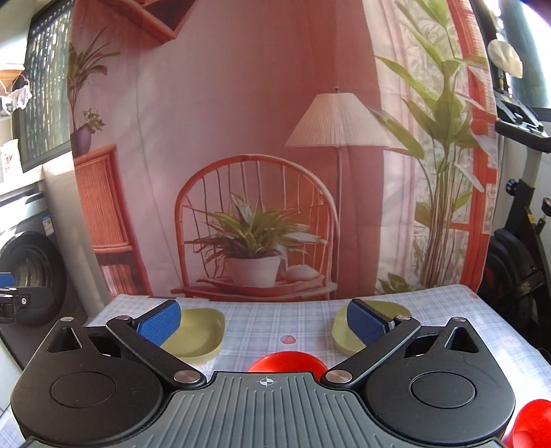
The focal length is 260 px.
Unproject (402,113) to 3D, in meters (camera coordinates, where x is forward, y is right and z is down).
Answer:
(0.491, 0.320, -0.298)

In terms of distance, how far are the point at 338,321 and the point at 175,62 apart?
68.1 centimetres

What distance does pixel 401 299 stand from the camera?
524 millimetres

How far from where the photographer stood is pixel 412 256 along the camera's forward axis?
63.1cm

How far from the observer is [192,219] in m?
0.637

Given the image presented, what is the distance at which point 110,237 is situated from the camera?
678mm

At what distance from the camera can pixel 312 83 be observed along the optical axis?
1.597ft

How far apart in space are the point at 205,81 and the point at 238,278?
0.509m

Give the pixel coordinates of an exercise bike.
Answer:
[520,241]

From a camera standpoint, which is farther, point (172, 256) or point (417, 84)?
point (172, 256)

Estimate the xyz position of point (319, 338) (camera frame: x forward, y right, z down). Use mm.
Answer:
(454, 100, 185)

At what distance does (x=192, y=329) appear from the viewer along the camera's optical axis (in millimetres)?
506

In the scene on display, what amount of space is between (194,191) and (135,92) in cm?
31.7

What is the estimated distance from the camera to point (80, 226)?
111.6cm

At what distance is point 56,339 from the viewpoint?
63 mm

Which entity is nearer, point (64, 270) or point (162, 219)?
point (162, 219)

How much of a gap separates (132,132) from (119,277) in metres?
0.452
